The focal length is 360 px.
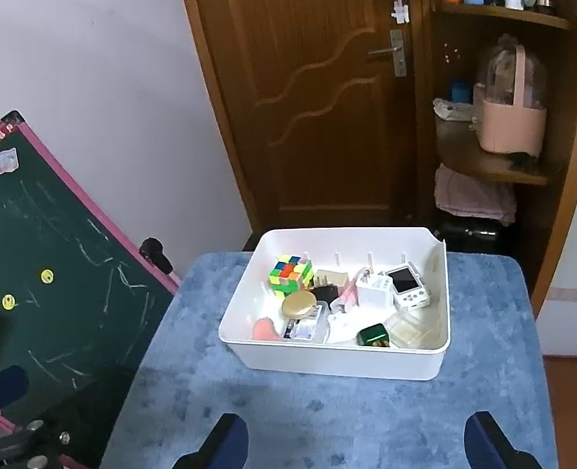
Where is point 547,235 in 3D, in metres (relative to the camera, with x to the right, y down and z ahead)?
(0.629, -0.033, 0.725)

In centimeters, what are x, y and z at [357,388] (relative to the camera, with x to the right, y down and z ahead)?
(8.7, 20.0, 43.1)

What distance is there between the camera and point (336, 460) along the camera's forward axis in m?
0.359

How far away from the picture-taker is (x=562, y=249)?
27.58 inches

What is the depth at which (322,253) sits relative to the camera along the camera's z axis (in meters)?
0.614

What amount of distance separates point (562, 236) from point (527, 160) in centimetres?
20.9

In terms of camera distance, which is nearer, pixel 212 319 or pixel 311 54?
pixel 212 319

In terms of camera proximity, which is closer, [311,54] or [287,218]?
[311,54]

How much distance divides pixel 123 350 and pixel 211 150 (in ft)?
3.257

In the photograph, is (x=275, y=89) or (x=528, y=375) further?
(x=275, y=89)

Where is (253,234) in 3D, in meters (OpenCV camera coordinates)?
(-0.182, -0.003, 1.869)

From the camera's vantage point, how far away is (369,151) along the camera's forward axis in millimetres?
1421

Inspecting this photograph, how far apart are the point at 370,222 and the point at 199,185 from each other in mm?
776

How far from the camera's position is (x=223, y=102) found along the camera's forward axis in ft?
4.794

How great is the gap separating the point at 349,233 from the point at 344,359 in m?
0.227

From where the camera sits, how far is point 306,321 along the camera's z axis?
49.8cm

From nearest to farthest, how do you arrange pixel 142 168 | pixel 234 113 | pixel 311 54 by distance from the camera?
pixel 142 168, pixel 311 54, pixel 234 113

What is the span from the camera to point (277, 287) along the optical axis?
1.900ft

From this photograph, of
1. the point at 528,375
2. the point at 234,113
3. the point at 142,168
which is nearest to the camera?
the point at 528,375

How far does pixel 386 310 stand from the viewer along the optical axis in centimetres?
51.6

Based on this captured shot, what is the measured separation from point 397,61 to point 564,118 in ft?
2.263

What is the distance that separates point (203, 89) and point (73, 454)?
1.318 metres

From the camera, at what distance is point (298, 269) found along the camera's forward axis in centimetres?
56.6
